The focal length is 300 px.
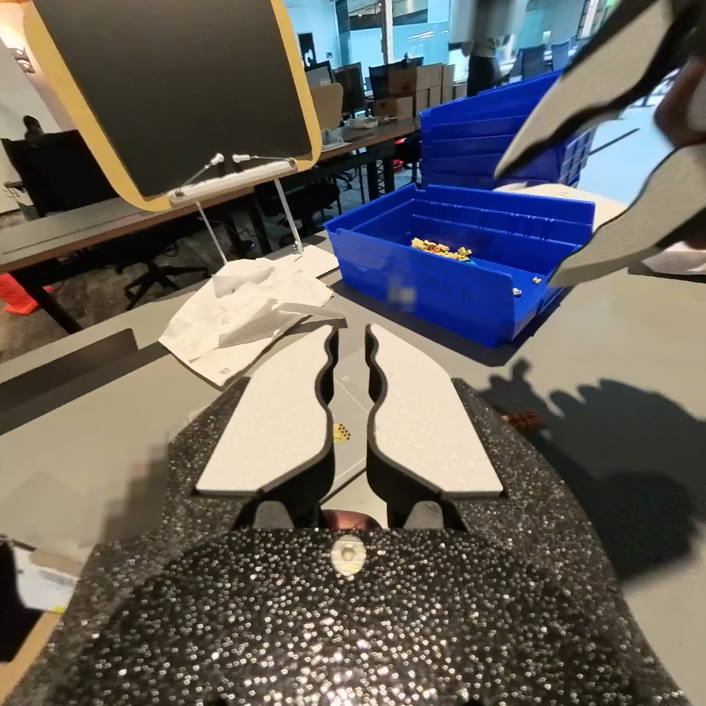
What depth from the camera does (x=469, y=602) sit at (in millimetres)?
44

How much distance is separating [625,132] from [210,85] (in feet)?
4.815

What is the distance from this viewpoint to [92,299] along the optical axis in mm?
2457

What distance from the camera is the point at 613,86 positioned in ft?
0.457

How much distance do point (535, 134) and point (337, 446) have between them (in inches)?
10.58

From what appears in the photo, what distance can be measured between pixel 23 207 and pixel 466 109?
3907 mm

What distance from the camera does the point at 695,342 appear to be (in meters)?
0.316

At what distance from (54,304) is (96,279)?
5.100 ft

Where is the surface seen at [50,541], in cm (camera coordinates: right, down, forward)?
(-26.1, 16.3, 25.5)

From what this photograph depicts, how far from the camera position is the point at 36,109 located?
483.9 centimetres

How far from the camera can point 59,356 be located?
46.0cm

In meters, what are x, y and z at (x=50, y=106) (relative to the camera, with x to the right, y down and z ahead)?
(-5.014, -4.089, 4.905)

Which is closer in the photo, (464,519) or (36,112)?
(464,519)

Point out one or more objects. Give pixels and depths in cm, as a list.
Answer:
- bin (458,298): 33.6 cm
- open instruction booklet (349,416): 30.3 cm

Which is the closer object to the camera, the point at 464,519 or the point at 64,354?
the point at 464,519

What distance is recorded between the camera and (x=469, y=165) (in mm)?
624

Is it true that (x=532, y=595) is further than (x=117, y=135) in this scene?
No

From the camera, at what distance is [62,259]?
4.464ft
